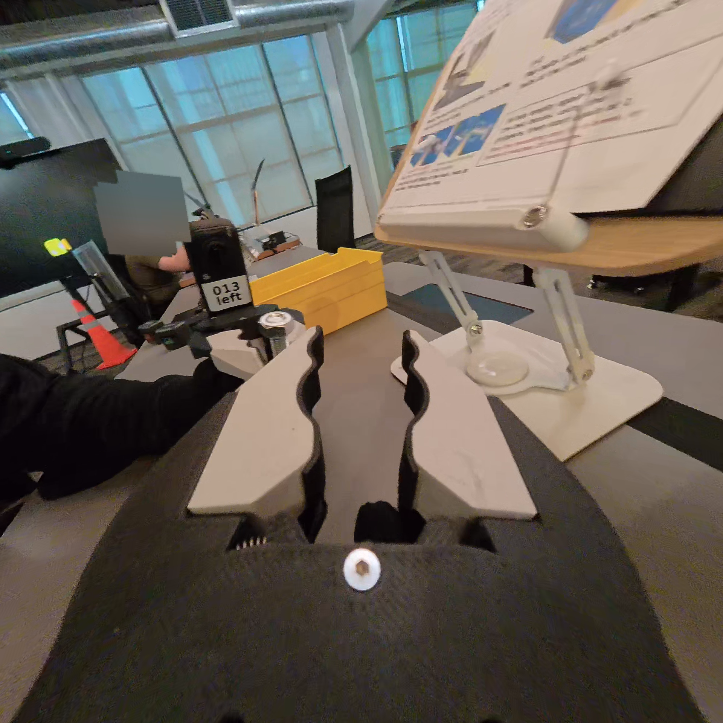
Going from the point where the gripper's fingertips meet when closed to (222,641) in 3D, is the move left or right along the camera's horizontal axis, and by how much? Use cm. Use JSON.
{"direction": "left", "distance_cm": 2.0}

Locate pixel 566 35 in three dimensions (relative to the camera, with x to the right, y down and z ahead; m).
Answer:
(0.132, -0.210, 0.196)

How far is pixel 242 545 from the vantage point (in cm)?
6.1

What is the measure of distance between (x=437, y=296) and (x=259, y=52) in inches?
220.18

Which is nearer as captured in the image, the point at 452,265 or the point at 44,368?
the point at 44,368

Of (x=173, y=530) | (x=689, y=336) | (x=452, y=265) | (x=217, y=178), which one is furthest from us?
(x=217, y=178)

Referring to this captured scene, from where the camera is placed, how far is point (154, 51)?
11.004 feet

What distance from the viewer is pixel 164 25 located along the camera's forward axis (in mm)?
3141

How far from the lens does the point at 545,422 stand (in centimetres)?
25.7

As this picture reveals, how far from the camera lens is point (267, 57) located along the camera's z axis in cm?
415.0

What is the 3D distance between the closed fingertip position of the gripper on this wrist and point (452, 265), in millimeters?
3016

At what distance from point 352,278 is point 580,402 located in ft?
1.242

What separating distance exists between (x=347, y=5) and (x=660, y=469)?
18.354 ft

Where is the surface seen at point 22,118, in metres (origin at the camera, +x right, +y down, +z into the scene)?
(-3.757, -2.694, 3.357)

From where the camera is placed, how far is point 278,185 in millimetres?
4792

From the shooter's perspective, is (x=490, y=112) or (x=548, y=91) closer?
(x=548, y=91)

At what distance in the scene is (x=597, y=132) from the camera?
0.511ft

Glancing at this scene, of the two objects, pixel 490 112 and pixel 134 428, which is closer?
pixel 490 112

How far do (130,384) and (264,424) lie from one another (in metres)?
0.388

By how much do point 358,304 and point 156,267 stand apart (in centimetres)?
209.8

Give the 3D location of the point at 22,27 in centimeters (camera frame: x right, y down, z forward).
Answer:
(-316.5, -311.9, 283.1)

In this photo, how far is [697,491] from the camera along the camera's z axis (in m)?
0.187

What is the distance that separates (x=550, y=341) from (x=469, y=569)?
36.3 centimetres

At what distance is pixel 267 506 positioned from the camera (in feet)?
0.211

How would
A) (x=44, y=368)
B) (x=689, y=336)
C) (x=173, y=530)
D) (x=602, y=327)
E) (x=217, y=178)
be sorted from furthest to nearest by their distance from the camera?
(x=217, y=178), (x=44, y=368), (x=602, y=327), (x=689, y=336), (x=173, y=530)

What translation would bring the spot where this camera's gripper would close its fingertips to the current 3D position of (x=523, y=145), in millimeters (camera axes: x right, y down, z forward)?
(105, -126, 45)

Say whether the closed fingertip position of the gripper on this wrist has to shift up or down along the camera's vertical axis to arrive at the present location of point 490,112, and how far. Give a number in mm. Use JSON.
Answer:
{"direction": "up", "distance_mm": 184}
